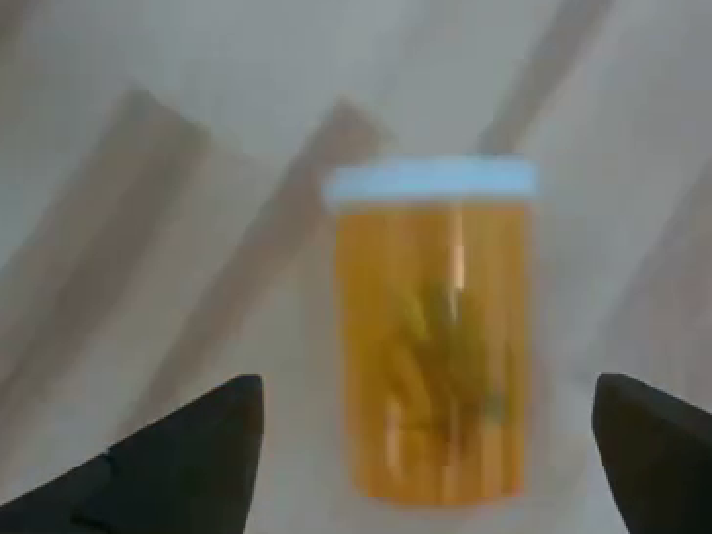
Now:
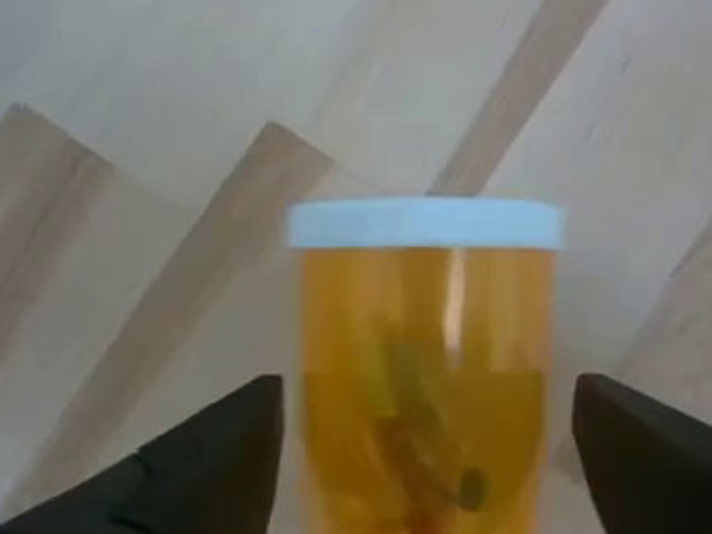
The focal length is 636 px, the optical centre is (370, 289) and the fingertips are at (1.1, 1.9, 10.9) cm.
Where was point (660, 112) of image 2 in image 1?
[652, 94]
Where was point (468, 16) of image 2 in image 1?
[497, 13]
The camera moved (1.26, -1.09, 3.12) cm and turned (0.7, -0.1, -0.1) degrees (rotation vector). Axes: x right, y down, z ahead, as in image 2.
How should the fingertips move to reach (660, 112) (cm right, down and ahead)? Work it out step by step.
Same point in image 1: (652, 94)
Lens distortion: small
With the camera's turn undone = (652, 94) rotated by (-0.7, 0.1, 0.1) degrees = (653, 103)
Disparity in y = 103 - 112 = -9 px, too small to triangulate
Estimated depth ≈ 13.4 cm
Right of the camera = (x - centre x) × depth / focal length = (660 - 370) × 13.4 / 636 = 6.1 cm
Down from the camera = (y - centre y) × depth / focal length = (112 - 289) × 13.4 / 636 = -3.7 cm
From the fingertips = (right, down, depth) - fingertips = (6.1, -3.7, 13.4) - (1.1, 1.9, 10.9) = (5.0, -5.6, 2.5) cm
If I closed now, would that point be between the fingertips? no
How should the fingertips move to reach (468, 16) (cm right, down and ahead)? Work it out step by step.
Same point in image 1: (497, 13)
Lens distortion: small
With the camera's turn undone = (497, 13) rotated by (-0.7, 0.1, 0.1) degrees = (498, 22)
Disparity in x = 498 - 468 = 30 px
Pixels from centre = 498 - 370 = 128 px
Depth = (focal length × move right - pixels from centre × move ahead) / disparity = (636 × 1.26 - 128 × 3.12) / 30 = (801.36 - 399.36) / 30 = 402 / 30 = 13.4 cm
Right of the camera = (x - centre x) × depth / focal length = (468 - 370) × 13.4 / 636 = 2.1 cm
Down from the camera = (y - centre y) × depth / focal length = (16 - 289) × 13.4 / 636 = -5.8 cm
From the fingertips = (right, down, depth) - fingertips = (2.1, -5.8, 13.4) - (1.1, 1.9, 10.9) = (1.0, -7.7, 2.5) cm
If I closed now, would that point be between the fingertips? no
